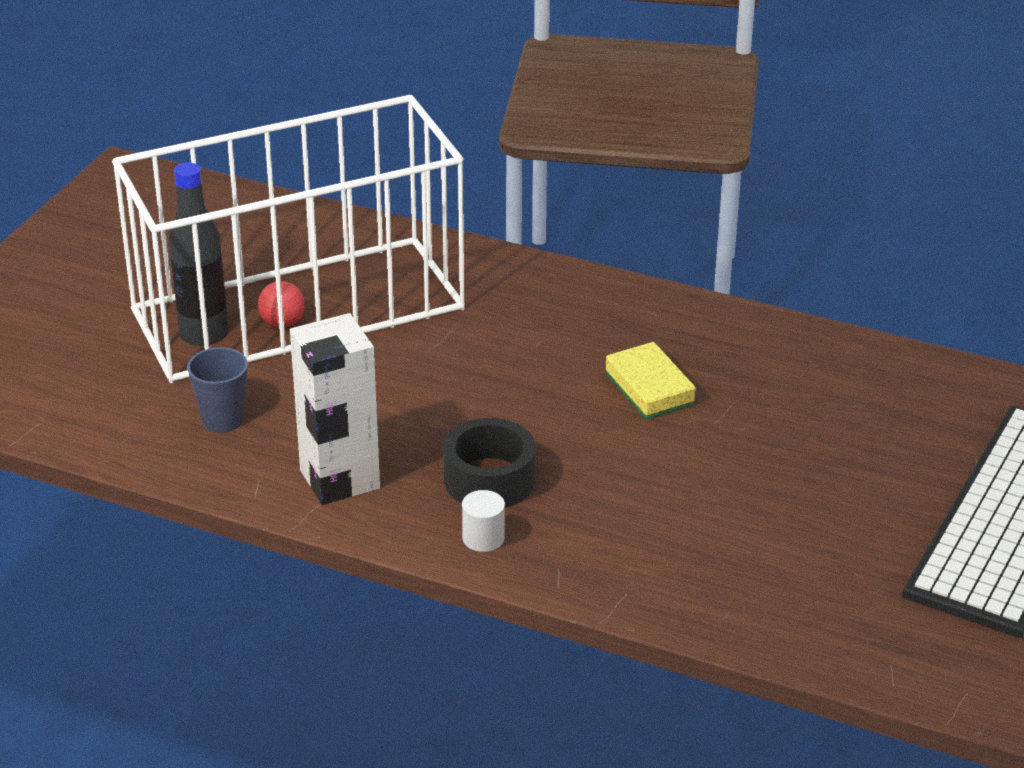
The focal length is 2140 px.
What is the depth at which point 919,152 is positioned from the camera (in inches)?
180.72

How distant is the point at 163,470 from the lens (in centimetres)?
239.6

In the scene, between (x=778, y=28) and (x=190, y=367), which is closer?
(x=190, y=367)

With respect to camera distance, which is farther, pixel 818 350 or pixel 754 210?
pixel 754 210

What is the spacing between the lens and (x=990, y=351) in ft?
13.180

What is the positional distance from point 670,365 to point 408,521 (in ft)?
1.277

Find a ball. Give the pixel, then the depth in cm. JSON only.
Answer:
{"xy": [289, 304], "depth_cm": 257.9}

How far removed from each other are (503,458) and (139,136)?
8.012 feet

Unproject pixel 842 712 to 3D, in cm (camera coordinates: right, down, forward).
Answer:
(32.8, 32.6, 212.2)

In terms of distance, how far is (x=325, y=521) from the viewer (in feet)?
7.636

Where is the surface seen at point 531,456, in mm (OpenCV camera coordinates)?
(21, 79, 2342)

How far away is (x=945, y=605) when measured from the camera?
2.208 m

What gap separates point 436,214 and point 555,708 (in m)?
1.414

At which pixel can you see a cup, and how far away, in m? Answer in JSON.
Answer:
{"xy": [219, 387], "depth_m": 2.399}

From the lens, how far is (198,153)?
4578 mm

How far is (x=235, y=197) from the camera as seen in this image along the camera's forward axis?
8.549 feet

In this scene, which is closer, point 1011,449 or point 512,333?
point 1011,449

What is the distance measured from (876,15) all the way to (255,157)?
156.1 centimetres

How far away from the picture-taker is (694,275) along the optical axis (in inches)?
165.96
